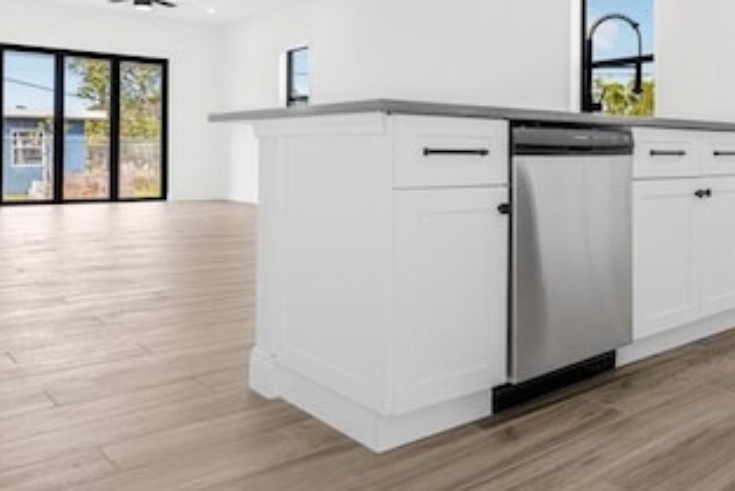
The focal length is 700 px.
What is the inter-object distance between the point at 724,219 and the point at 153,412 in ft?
7.09

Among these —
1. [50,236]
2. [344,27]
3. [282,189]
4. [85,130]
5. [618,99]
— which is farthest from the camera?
[85,130]

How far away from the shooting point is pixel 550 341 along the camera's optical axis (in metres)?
2.09

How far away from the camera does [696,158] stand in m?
2.50

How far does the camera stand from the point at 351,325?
6.33 feet

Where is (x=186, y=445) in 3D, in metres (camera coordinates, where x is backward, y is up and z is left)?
(-2.00, -0.50, 0.44)

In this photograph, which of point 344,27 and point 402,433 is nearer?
point 402,433

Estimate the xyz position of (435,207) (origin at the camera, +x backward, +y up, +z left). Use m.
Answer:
(-1.83, 0.10, -0.18)

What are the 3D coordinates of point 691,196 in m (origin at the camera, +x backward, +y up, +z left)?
(-2.50, 0.18, -1.24)

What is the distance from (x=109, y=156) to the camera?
11315 millimetres

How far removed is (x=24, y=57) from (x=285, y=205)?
979cm

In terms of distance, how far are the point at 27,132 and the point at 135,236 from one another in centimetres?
494

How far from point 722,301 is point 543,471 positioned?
4.76ft

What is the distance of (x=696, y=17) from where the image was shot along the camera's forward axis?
474cm

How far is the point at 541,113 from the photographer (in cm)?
194

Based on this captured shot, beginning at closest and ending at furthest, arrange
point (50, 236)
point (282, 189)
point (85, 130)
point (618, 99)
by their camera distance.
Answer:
point (282, 189)
point (618, 99)
point (50, 236)
point (85, 130)

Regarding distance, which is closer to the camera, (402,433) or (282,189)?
(402,433)

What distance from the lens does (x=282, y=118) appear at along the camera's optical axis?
2.17 m

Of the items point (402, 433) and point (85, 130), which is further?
point (85, 130)

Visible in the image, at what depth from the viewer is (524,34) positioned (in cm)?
631

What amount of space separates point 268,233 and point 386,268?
665 mm

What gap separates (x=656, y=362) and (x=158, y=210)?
8.46m

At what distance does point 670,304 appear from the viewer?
2.48 metres
